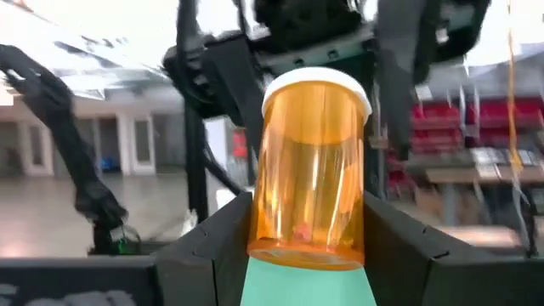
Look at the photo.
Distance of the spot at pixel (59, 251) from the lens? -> around 103.5 in
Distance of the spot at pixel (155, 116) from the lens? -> around 169.3 in
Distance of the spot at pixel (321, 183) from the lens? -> around 3.5 in
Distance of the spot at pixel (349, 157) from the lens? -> around 3.8 in
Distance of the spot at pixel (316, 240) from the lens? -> around 3.3 in
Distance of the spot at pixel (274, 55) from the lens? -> around 6.6 in
